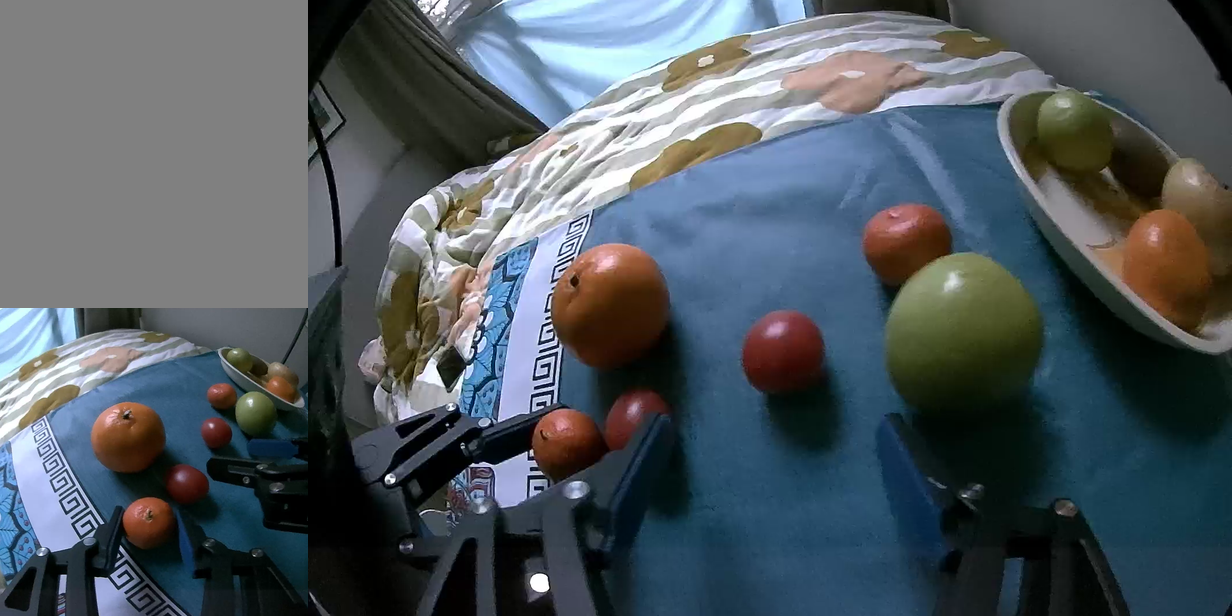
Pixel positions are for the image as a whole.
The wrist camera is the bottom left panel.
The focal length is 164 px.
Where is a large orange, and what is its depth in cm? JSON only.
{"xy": [127, 438], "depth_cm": 10.9}
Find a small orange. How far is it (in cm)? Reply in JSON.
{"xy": [148, 523], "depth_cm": 9.7}
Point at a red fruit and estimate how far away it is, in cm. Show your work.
Location: (187, 482)
Edges: (167, 475), (206, 495)
Apparent span = √((206 - 167)² + (495 - 475)²) = 44 px
Real span ≈ 3.4 cm
Depth = focal length · real span / apparent span = 164 · 3.4 / 44 = 12.7 cm
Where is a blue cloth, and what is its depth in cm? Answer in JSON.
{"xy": [140, 387], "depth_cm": 20.5}
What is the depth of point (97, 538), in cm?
8.3
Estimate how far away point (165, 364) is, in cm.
24.2
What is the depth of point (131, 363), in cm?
59.1
